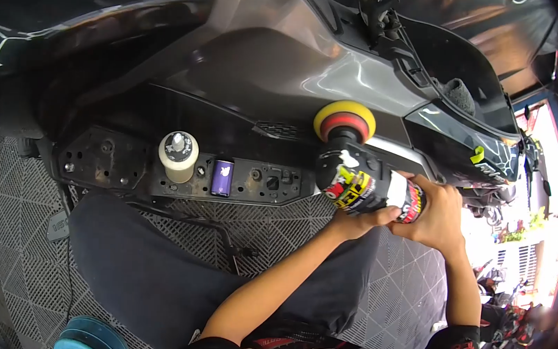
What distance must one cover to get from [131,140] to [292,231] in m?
0.666

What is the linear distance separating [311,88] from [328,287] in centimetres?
41.8

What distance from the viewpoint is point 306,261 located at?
0.315 m

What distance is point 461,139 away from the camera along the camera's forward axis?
29.5 cm

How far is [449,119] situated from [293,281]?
389 millimetres

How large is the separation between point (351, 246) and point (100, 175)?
540 millimetres

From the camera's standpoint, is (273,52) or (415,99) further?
(415,99)

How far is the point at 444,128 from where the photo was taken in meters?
0.291

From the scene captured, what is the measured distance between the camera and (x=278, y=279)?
30.2 cm

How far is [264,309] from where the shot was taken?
0.295 meters

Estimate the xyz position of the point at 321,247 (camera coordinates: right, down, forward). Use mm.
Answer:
(68, 114, 317)

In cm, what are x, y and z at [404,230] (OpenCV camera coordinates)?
(18.4, 8.2, 26.9)

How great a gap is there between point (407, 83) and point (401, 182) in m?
0.155

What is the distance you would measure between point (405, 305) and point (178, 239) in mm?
1533

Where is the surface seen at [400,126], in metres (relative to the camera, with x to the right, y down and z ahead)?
(0.201, -0.078, 0.307)

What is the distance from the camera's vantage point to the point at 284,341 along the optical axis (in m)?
0.287

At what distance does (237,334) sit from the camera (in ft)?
0.856

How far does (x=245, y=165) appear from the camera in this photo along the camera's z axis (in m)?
0.480

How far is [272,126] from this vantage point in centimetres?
36.7
